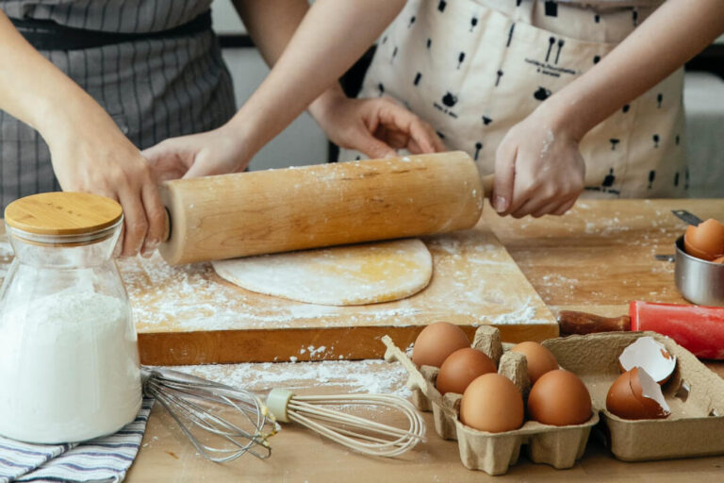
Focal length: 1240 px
### How long is it, the flattened dough?
A. 39.0 centimeters
B. 18.7 centimeters
B.

### Judging by the image, how wide do you think the rolling pin at (x=320, y=205) is?
A. 7.3 centimeters
B. 3.4 centimeters
A.

### How long is the wooden lid at (x=62, y=213), measured along its longest visible side?
A. 13.6 centimeters
B. 7.8 centimeters
B.

### What is the distance between the camera and the flattened dough?
A. 31.0 centimeters
B. 16.4 centimeters
C. 111.2 centimeters
D. 58.8 centimeters
C.

### Depth estimate for the egg carton at (x=484, y=441), please.
A. 53.4 centimeters
B. 82.7 centimeters
C. 34.5 centimeters
B.

